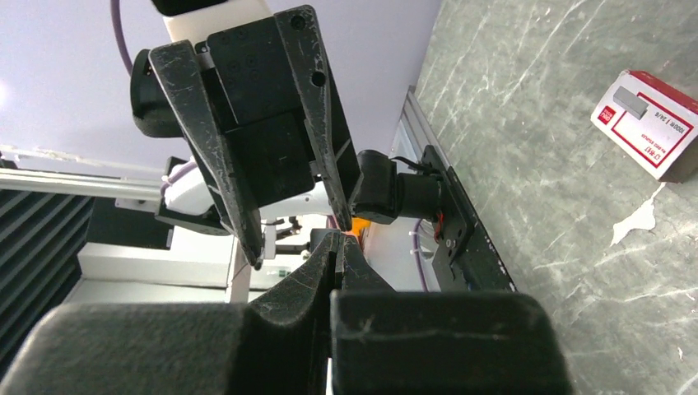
point-to-point distance the spot at pixel x=656, y=239–the small red-and-white box near x=650, y=123 - 3 inches.
depth order the small red-and-white box near x=650, y=123 vs the spot at pixel x=413, y=62 - farther - The spot at pixel x=413, y=62.
front-most of the spot at pixel x=42, y=215, the spot at pixel x=45, y=148 - The spot at pixel x=45, y=148.
relative depth the spot at pixel x=491, y=103 wrt the spot at pixel x=410, y=308 - 15 inches.
d(the spot at pixel x=413, y=62, the spot at pixel x=410, y=308) - 28 inches.
the spot at pixel x=656, y=239 vs the spot at pixel x=49, y=43 closest - The spot at pixel x=656, y=239.
Euclidean distance the spot at pixel x=45, y=148 to the spot at pixel x=491, y=103 - 36 inches.
